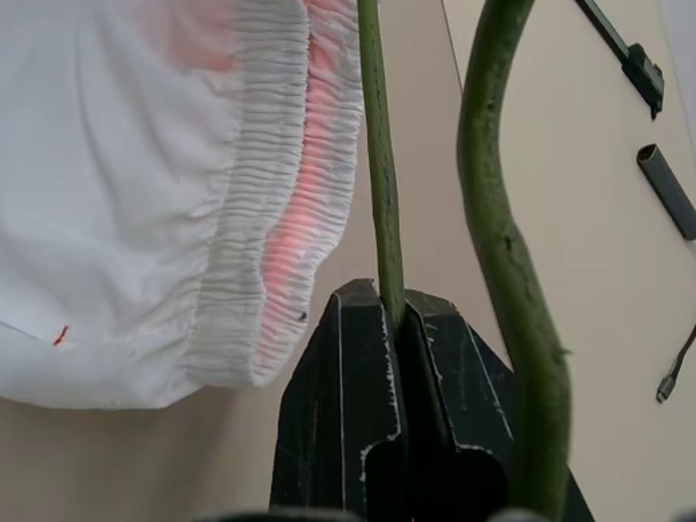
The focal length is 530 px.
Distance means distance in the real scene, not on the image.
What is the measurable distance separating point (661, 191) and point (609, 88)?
0.114 meters

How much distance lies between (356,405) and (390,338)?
0.041ft

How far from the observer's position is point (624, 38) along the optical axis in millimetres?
558

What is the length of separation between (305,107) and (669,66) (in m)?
0.617

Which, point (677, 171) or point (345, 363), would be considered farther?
point (677, 171)

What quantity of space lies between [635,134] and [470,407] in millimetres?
569

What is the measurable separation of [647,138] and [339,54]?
52.7 cm

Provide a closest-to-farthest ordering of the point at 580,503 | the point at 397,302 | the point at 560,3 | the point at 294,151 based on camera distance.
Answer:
the point at 580,503
the point at 397,302
the point at 294,151
the point at 560,3

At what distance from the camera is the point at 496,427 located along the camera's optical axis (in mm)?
59

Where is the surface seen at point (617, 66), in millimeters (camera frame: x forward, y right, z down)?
(539, 273, -197)

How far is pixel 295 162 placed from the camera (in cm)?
14.4

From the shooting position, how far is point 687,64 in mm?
587

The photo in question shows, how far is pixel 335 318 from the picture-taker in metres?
0.074

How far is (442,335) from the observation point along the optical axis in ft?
0.232

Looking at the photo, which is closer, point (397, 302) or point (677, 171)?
point (397, 302)

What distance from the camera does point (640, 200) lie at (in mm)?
514

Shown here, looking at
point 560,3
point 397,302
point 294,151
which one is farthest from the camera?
point 560,3

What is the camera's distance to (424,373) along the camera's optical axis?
67 millimetres

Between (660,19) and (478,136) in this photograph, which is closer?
(478,136)

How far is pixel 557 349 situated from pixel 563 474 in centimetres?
1.3

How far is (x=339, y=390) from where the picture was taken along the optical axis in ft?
0.204

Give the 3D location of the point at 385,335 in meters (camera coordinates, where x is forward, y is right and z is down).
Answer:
(0.071, 0.005, 0.010)

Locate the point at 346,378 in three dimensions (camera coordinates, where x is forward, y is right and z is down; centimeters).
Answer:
(6.4, 0.0, 1.4)
